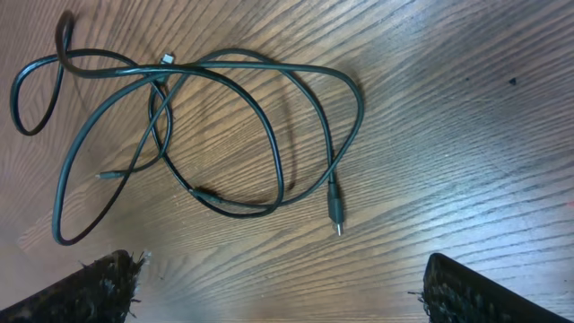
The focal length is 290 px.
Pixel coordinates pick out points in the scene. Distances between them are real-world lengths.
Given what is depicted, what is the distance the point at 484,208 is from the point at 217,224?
259 mm

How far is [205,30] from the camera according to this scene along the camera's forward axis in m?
0.229

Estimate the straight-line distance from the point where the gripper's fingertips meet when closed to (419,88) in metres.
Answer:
0.146

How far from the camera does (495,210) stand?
0.639 ft

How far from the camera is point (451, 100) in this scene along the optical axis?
0.177 m

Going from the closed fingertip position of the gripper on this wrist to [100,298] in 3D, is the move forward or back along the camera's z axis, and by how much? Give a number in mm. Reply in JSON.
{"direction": "back", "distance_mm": 22}

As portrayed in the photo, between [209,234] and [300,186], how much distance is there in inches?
6.12

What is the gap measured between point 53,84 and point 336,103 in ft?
1.166

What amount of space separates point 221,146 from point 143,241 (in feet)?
0.840

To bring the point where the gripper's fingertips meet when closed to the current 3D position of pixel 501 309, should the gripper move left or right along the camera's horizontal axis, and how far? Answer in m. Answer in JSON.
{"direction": "right", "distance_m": 0.047}

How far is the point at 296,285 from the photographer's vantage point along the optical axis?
324 mm

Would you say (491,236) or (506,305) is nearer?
(506,305)

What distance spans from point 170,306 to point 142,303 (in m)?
0.096

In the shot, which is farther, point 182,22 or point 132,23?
point 132,23

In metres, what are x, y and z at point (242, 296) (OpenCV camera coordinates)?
(-0.055, 0.180, 0.382)

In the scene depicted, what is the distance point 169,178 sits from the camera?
33.6cm

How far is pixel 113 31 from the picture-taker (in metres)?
0.272

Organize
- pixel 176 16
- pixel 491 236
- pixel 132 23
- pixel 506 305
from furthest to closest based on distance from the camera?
pixel 132 23, pixel 176 16, pixel 491 236, pixel 506 305

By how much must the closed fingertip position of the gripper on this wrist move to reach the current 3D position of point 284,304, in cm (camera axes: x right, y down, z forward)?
(0.1, 13.9, 25.4)

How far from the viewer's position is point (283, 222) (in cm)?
28.7

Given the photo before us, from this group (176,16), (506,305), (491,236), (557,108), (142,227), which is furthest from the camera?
(142,227)

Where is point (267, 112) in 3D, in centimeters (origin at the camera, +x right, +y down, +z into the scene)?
(-1.4, -3.9, 23.8)

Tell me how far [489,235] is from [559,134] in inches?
3.18

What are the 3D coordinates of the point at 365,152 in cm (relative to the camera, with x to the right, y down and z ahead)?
(6.1, -0.5, 21.8)

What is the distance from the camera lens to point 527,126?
16.6cm

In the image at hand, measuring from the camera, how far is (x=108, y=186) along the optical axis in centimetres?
40.6
